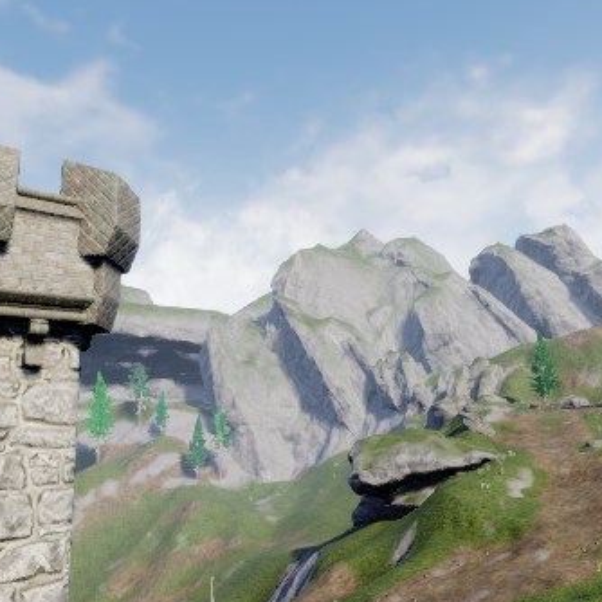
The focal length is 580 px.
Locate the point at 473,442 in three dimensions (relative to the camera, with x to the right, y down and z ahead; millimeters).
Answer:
(17003, 13542, 57980)

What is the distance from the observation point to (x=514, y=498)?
4240 cm

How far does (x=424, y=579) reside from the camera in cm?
3496

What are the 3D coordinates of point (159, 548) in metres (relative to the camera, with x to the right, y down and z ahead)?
(-19.36, 33.56, 84.34)

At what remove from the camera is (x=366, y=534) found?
5213 centimetres

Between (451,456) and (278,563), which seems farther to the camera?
(278,563)

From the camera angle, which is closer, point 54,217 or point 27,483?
point 27,483

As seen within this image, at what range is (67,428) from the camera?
1141cm

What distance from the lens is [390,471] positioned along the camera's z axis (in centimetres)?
5443

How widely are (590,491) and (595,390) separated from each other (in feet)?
139

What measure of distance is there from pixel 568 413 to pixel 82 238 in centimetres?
6546

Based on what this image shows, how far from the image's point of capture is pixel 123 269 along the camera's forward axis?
1273 cm

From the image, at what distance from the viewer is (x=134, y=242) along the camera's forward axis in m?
12.8

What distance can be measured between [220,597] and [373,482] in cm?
2712

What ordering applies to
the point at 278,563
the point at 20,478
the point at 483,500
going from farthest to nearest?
the point at 278,563 → the point at 483,500 → the point at 20,478

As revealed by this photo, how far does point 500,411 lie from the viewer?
68979mm

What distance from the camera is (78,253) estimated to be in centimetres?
1173

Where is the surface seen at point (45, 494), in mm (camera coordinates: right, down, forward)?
(-4545, 3387, 10895)

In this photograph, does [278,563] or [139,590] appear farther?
[139,590]

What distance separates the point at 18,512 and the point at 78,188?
6.21 m

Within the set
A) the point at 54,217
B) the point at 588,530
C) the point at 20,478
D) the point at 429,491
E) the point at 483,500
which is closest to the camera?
the point at 20,478

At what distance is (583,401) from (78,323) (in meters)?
72.0

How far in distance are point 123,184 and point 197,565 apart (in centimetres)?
7735
